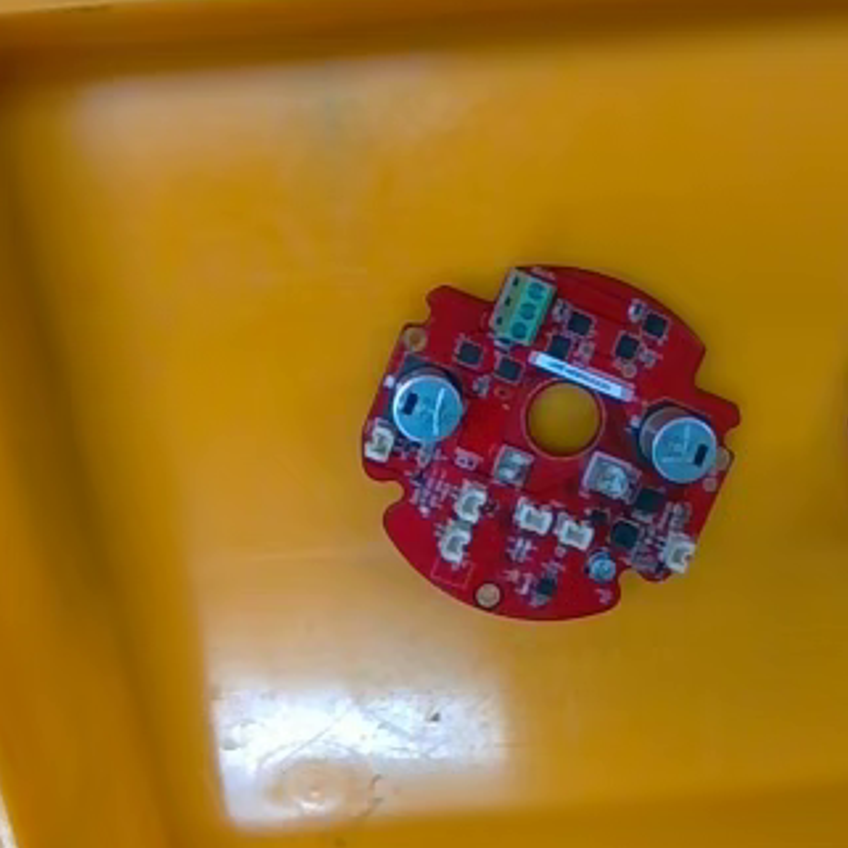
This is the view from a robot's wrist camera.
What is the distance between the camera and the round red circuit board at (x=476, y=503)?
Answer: 26.4 cm, roughly.
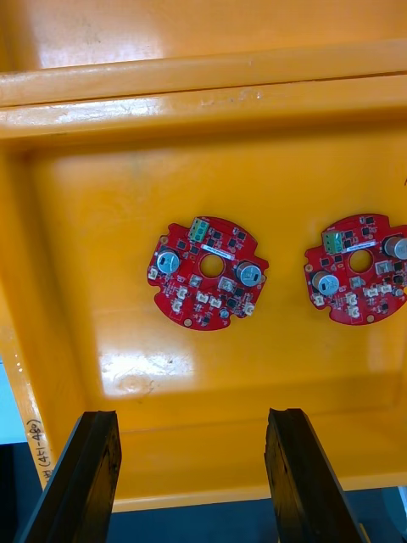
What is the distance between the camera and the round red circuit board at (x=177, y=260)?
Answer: 25.4 cm, roughly.
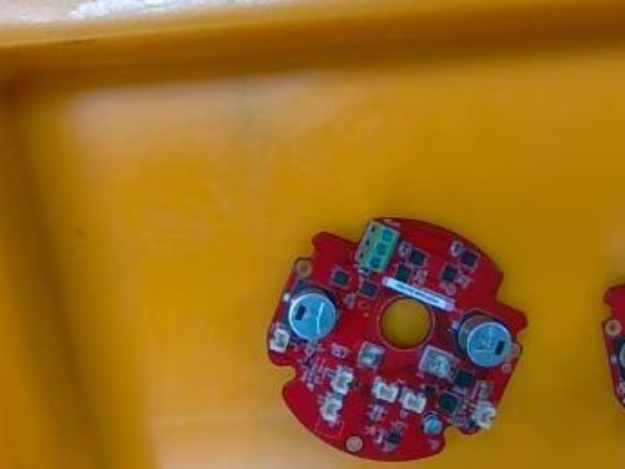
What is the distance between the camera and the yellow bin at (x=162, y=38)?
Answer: 18.4 cm, roughly.
